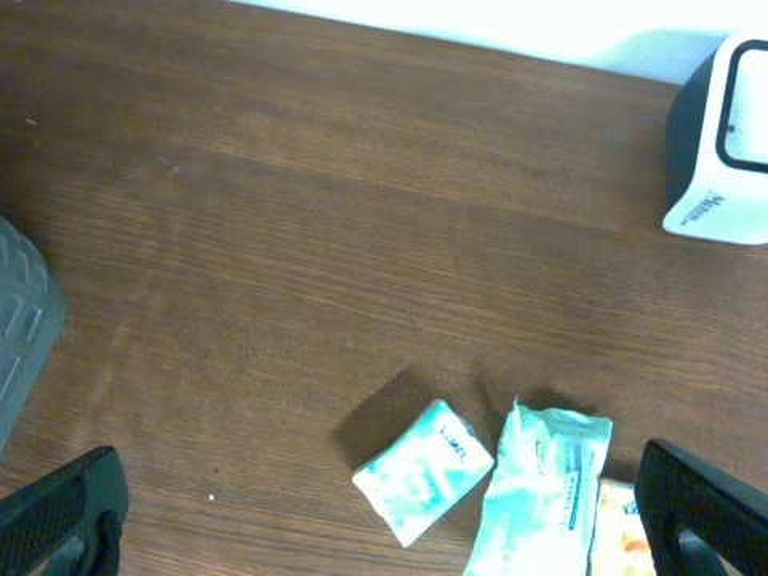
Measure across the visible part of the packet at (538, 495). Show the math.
Real size ≈ 6.4 cm
Opposite edges: (489, 487), (595, 506)
Size in pixels = √((595 − 489)² + (506 − 487)²) = 108 px
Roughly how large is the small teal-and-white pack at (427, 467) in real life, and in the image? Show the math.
Real size ≈ 7.7 cm
Opposite edges: (377, 513), (471, 428)
Size in pixels = √((471 − 377)² + (513 − 428)²) = 127 px
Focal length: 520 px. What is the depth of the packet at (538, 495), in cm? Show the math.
Depth = focal length × real size ÷ size in pixels = 520 × 6.4 ÷ 108 = 30.8 cm
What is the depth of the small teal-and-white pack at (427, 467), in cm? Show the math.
Depth = focal length × real size ÷ size in pixels = 520 × 7.7 ÷ 127 = 31.5 cm
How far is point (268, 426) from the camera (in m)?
0.350
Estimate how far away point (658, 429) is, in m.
0.360
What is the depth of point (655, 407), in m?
0.364
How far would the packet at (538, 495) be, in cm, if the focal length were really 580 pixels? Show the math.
Depth = focal length × real size ÷ size in pixels = 580 × 6.4 ÷ 108 = 34.4 cm
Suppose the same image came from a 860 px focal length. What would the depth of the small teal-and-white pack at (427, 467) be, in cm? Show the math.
Depth = focal length × real size ÷ size in pixels = 860 × 7.7 ÷ 127 = 52.1 cm
